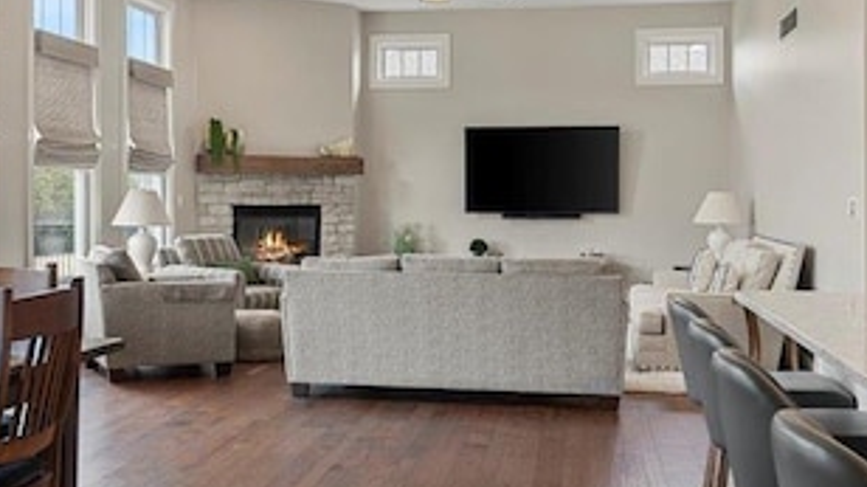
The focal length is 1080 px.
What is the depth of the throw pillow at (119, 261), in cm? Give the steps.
Opposite edges: (88, 255), (143, 279)
Real span ≈ 39.0 cm
Apparent span = √((143 - 88)² + (279 - 255)²) = 60 px
Distance from the camera = focal length · real span / apparent span = 1080 · 39.0 / 60 = 702.0 cm
